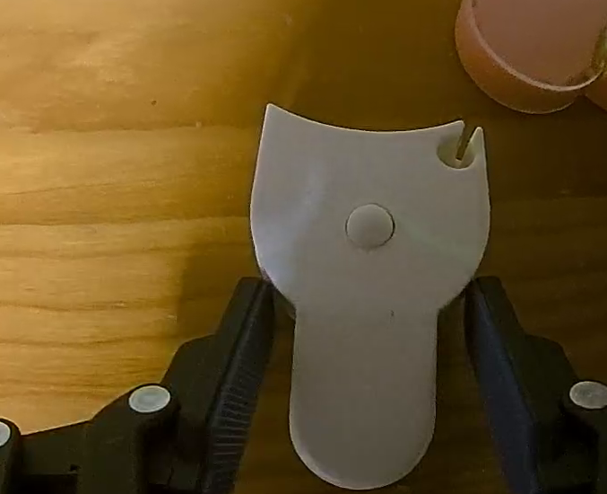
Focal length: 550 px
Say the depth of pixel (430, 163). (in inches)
4.5

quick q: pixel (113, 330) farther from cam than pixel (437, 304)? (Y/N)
Y

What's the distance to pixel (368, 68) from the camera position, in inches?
6.1

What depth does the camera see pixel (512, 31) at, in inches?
5.6

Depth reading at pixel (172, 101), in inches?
6.0

